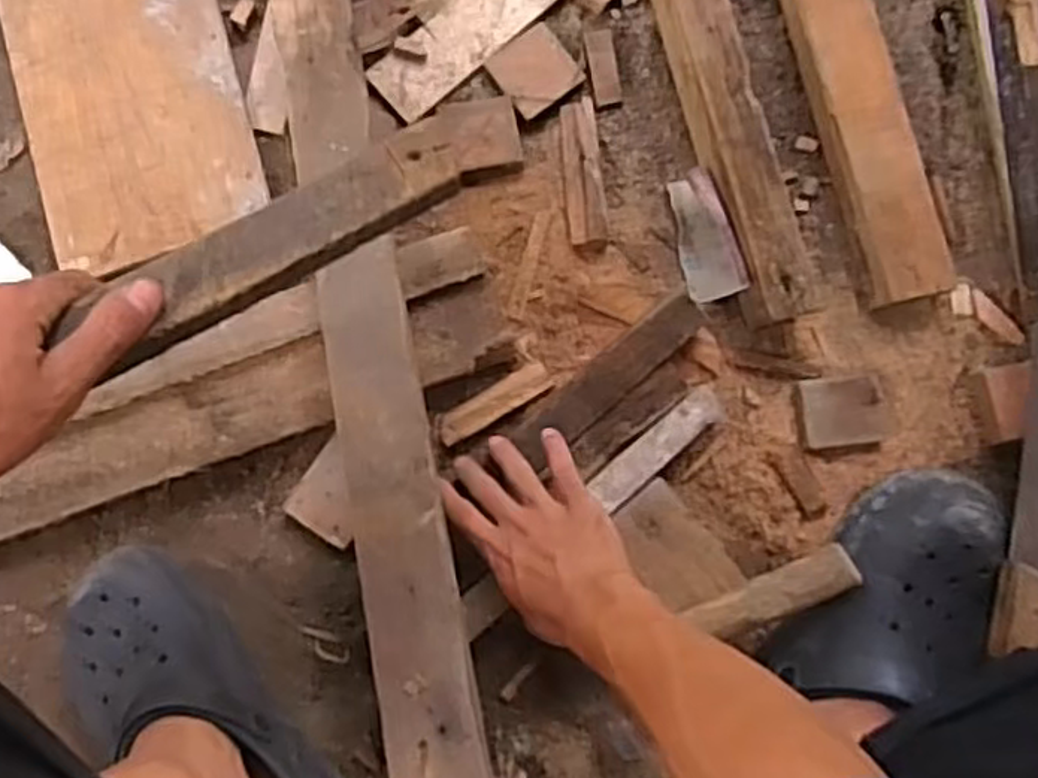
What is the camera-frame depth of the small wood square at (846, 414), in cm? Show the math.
Edge pixels: (796, 414), (886, 414)
Real span across the view ≈ 6.7 cm
Span in the image = 886 - 796 = 90 px
Focal length ≈ 980 px
Distance = focal length * real span / span in the image = 980 * 6.7 / 90 = 73.0 cm
